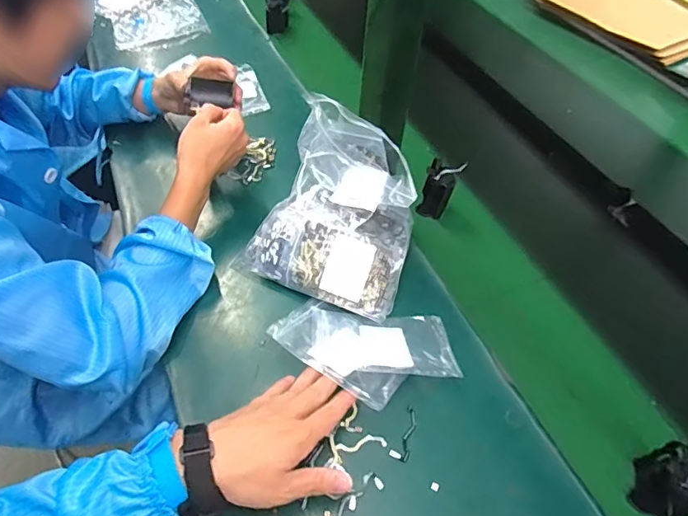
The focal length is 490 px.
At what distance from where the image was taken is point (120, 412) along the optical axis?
2.373 ft

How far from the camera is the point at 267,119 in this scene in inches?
32.35

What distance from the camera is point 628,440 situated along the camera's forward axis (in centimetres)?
52.6

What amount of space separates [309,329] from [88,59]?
0.744 metres

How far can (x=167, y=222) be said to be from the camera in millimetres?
555

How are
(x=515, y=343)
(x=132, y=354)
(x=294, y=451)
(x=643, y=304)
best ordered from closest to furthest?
(x=294, y=451), (x=132, y=354), (x=515, y=343), (x=643, y=304)

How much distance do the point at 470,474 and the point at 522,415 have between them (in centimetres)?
8.5

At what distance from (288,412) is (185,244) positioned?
0.753 feet

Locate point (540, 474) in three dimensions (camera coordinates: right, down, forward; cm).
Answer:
(18.7, 20.7, 50.0)

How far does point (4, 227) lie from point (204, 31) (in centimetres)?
69.4

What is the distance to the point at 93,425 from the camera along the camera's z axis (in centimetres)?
70.8

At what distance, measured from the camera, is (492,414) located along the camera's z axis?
53.3 centimetres

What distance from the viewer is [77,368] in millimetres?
483

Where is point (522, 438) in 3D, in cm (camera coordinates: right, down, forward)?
(17.7, 18.0, 51.9)

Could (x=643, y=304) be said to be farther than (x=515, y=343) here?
Yes

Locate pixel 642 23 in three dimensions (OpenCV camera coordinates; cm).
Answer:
(59.4, -47.4, 102.5)

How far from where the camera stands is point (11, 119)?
22.47 inches

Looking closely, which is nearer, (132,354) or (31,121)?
(132,354)

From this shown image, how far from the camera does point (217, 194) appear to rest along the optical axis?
0.717 meters

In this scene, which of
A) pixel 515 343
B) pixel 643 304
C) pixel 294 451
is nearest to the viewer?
pixel 294 451

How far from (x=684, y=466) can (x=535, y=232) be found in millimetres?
421

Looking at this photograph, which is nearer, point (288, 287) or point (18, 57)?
point (18, 57)

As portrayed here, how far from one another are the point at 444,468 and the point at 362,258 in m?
0.235
